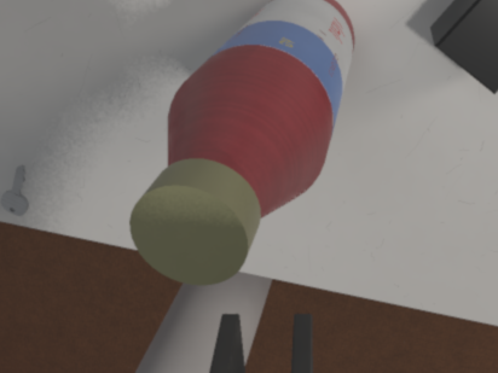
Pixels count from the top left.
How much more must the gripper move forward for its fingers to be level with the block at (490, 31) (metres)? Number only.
0.15
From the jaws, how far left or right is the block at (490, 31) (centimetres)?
9 right
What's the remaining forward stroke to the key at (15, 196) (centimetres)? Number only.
23
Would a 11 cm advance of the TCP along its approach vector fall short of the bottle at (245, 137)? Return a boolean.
False
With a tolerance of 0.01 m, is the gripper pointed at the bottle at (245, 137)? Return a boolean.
False
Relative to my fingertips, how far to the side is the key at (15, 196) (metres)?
0.20 left
